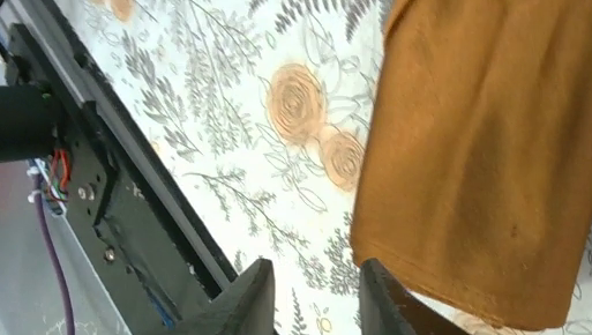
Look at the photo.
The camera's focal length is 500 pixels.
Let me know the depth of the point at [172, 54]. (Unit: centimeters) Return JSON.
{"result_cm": 32.3}

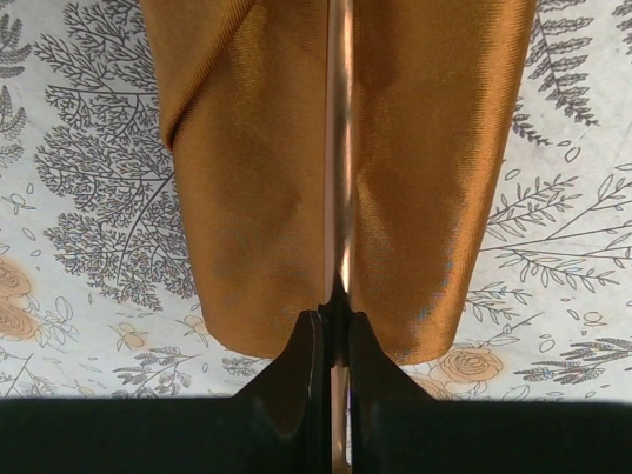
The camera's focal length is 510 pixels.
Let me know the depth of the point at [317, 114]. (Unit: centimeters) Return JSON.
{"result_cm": 12.3}

